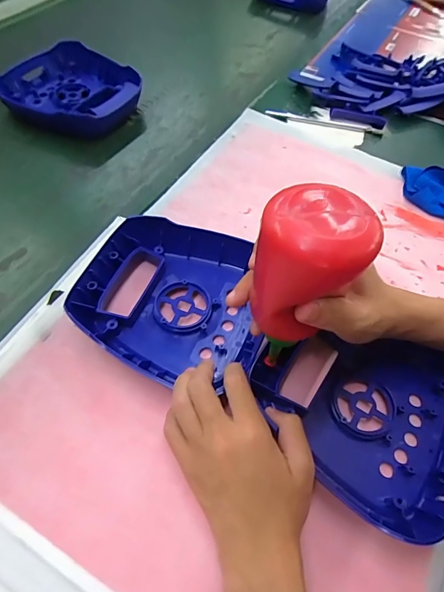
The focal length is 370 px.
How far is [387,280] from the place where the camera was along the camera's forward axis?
409 millimetres

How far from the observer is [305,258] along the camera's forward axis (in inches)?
7.34

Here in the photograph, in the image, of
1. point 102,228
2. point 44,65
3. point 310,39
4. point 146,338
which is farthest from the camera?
point 310,39

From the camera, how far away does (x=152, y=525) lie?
0.268 m

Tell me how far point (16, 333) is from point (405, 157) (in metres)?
0.554

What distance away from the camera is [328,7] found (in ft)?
2.642

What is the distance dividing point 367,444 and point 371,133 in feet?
1.519

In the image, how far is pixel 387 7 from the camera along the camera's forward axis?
0.825 m

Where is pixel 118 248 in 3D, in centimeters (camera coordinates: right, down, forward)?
(-10.7, -4.9, 37.9)

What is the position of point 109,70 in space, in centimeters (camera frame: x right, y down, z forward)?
(-18.4, -36.7, 60.9)

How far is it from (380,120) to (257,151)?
20.9 cm

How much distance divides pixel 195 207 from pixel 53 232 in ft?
0.565

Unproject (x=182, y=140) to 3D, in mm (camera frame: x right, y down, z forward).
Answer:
(-57, -223, 536)

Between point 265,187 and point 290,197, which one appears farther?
point 265,187

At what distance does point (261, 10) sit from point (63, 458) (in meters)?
0.927

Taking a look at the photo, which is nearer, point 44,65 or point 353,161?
point 353,161

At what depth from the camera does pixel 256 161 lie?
1.651ft

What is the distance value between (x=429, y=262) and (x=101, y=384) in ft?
1.264

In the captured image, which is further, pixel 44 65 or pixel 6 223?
pixel 44 65

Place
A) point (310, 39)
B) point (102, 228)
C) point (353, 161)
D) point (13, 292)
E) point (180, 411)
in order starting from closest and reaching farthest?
point (180, 411)
point (13, 292)
point (102, 228)
point (353, 161)
point (310, 39)

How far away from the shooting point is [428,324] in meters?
0.287

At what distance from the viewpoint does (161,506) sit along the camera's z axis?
0.276 metres

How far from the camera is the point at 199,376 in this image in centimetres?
27.1
